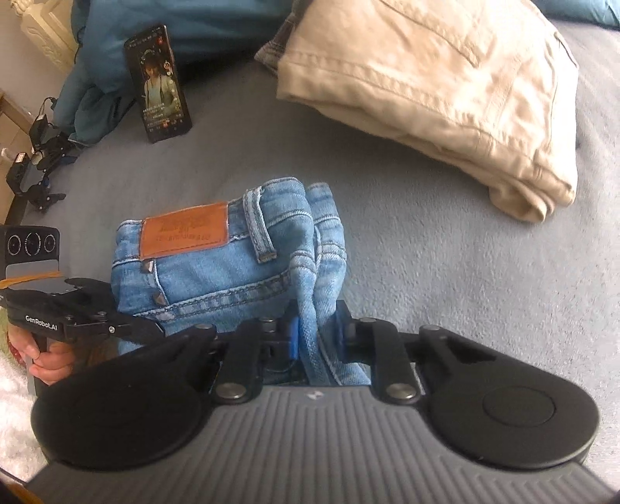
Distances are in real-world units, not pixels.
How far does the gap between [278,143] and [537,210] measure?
0.912 feet

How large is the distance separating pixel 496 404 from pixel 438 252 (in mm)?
189

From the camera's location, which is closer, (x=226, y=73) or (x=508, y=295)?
(x=508, y=295)

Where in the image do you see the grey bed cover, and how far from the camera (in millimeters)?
(446, 252), 220 millimeters

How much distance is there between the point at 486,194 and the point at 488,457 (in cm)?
24.0

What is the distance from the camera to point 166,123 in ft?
1.229

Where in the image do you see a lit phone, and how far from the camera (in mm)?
(159,83), 333 mm

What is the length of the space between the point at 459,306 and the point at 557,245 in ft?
0.361

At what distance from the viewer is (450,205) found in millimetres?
233

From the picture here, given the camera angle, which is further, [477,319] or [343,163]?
[343,163]

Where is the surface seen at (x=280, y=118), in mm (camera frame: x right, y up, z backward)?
(-39, 156, -337)

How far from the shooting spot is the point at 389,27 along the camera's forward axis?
188 mm

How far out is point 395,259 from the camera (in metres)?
0.232

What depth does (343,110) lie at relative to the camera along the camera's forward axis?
208 millimetres

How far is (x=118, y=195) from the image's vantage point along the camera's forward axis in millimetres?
392

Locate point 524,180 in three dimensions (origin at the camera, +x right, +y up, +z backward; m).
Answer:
(0.177, 0.053, -0.192)

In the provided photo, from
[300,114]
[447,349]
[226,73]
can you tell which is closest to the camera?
[447,349]

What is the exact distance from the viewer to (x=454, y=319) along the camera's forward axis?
0.198 meters

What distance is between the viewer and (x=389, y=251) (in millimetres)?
236
